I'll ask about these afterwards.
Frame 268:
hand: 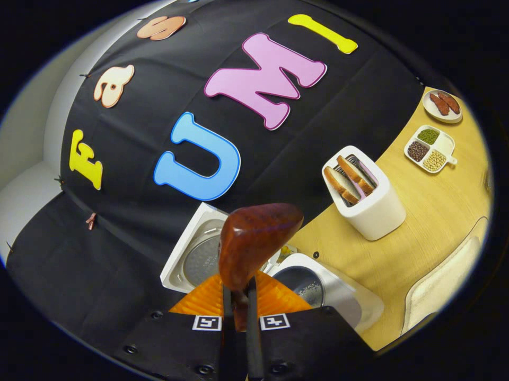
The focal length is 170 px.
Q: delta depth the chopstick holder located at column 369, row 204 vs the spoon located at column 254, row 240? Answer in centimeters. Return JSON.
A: {"answer_cm": 19.8}
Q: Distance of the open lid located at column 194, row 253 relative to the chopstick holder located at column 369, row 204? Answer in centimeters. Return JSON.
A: {"answer_cm": 35.9}
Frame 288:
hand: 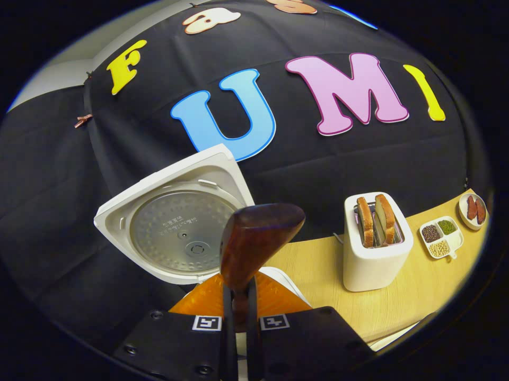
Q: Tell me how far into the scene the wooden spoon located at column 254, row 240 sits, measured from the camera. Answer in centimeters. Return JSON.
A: {"answer_cm": 7.5}
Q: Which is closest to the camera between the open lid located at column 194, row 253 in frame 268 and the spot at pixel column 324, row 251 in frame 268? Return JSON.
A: {"answer": "open lid located at column 194, row 253 in frame 268"}
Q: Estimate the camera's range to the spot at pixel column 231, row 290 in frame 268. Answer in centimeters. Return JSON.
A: {"answer_cm": 9.7}
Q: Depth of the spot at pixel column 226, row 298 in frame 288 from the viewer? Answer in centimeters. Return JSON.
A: {"answer_cm": 8.7}
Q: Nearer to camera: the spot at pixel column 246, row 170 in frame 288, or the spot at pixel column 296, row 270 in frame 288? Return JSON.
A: {"answer": "spot at pixel column 296, row 270 in frame 288"}
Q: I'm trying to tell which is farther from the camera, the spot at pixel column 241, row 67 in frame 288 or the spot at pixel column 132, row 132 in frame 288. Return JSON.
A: {"answer": "spot at pixel column 132, row 132 in frame 288"}
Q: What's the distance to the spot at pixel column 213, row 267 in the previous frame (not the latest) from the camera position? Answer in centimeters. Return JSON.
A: {"answer_cm": 32.6}
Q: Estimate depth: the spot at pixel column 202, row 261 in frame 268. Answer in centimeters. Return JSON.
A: {"answer_cm": 31.1}
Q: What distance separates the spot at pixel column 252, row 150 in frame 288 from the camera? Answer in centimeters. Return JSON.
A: {"answer_cm": 52.8}
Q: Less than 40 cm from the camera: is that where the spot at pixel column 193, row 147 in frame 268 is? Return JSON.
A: {"answer": false}
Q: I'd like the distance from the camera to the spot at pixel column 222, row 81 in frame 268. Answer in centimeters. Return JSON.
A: {"answer_cm": 44.4}
